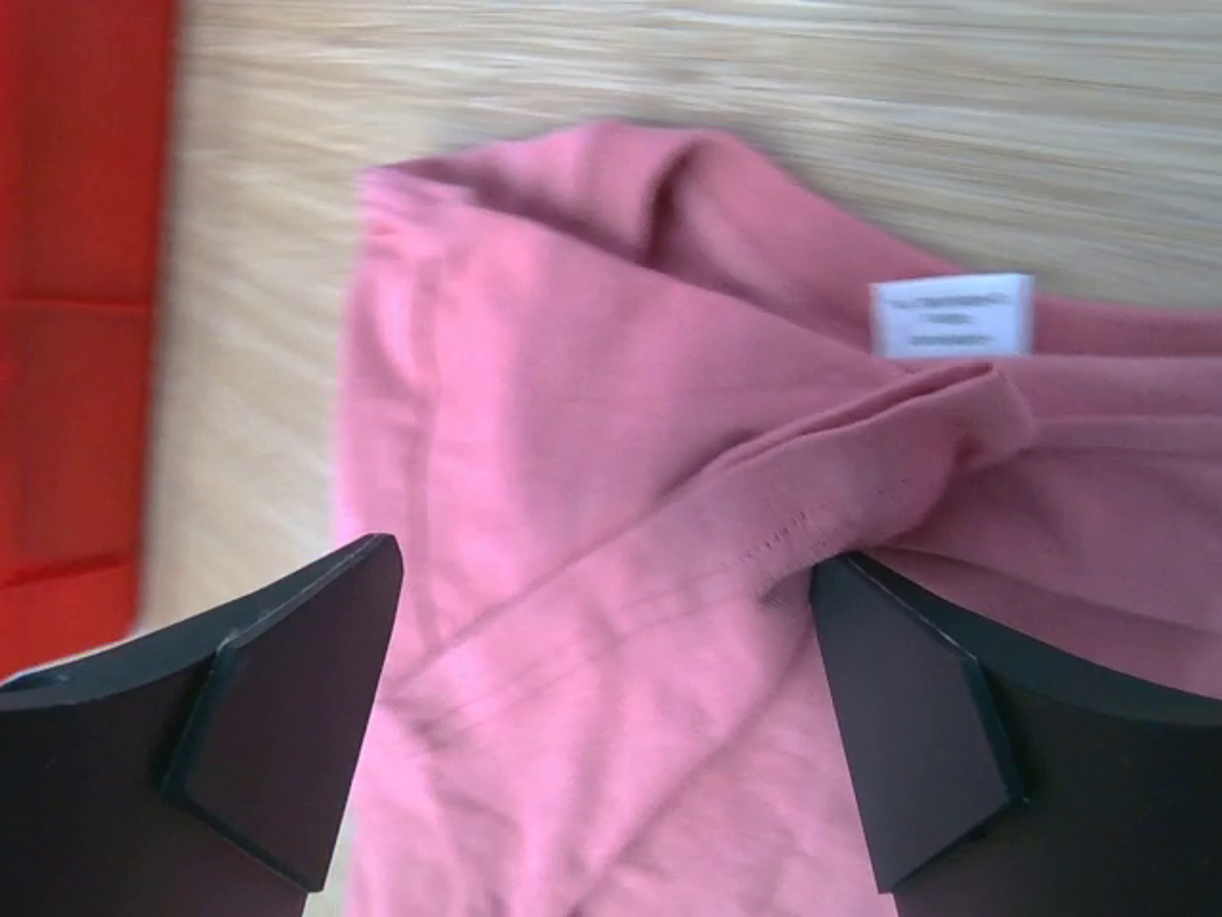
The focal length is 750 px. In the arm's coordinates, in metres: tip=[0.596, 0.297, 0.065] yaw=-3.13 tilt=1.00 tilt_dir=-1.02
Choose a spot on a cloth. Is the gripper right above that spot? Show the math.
Cloth: pixel (621, 411)
Where the gripper would land: (647, 537)
Gap right in the image: about -0.011 m
Gap up in the image: about 0.026 m
Image right, in the arm's axes = (cos(yaw), sin(yaw)) = (cos(-3.13), sin(-3.13)) = (-1.000, -0.012)
Image up, in the arm's axes = (-sin(yaw), cos(yaw)) = (0.012, -1.000)
Move = gap right * image right + gap up * image up = -0.011 * (-1.000, -0.012) + 0.026 * (0.012, -1.000) = (0.011, -0.026) m
New position = tip + move = (0.596, 0.297) + (0.011, -0.026) = (0.607, 0.271) m
Length of the move = sqrt(0.011^2 + (-0.026)^2) = 0.028 m
Lined up (within 0.02 m)? 0.028 >= 0.02, so no
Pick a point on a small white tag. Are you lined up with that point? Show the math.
Small white tag: pixel (978, 314)
Where the gripper would land: (647, 537)
Gap right in the image: about 0.062 m
Gap up in the image: about 0.045 m
Image right, in the arm's axes = (cos(yaw), sin(yaw)) = (cos(-3.13), sin(-3.13)) = (-1.000, -0.012)
Image up, in the arm's axes = (-sin(yaw), cos(yaw)) = (0.012, -1.000)
Move = gap right * image right + gap up * image up = 0.062 * (-1.000, -0.012) + 0.045 * (0.012, -1.000) = (-0.061, -0.046) m
New position = tip + move = (0.596, 0.297) + (-0.061, -0.046) = (0.535, 0.251) m
Length of the move = sqrt((-0.061)^2 + (-0.046)^2) = 0.076 m
Lined up (within 0.02 m)? 0.076 >= 0.02, so no
